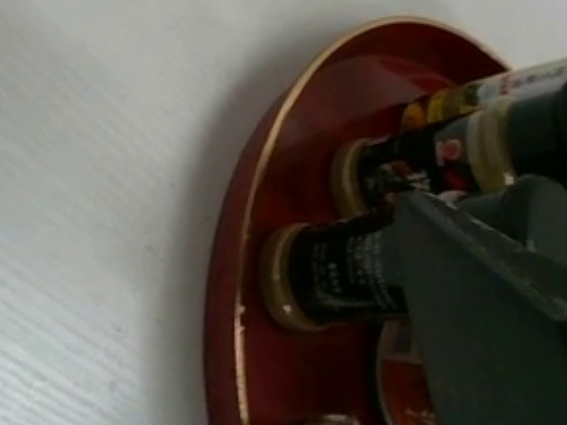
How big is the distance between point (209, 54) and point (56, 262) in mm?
106

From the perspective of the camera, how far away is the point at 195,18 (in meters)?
0.289

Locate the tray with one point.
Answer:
[239, 311]

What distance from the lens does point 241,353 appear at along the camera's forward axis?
249mm

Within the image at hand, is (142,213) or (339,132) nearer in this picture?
(142,213)

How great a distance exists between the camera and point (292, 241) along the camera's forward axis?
28.2 cm

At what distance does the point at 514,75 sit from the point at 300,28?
0.306 feet

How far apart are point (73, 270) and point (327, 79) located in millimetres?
148

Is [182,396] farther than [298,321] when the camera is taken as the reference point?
No

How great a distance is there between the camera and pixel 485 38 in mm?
456

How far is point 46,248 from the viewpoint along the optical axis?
22.9 centimetres

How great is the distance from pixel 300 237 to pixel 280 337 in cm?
3.9

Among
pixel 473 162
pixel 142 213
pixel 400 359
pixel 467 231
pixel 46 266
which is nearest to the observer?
pixel 467 231

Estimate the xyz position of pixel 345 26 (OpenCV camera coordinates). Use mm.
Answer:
(29, -87, 358)

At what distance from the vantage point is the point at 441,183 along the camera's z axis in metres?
0.288

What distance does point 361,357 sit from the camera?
0.322 meters

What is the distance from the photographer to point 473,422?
0.117 m

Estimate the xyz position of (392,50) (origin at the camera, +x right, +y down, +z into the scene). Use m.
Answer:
(0.051, -0.076, 0.360)
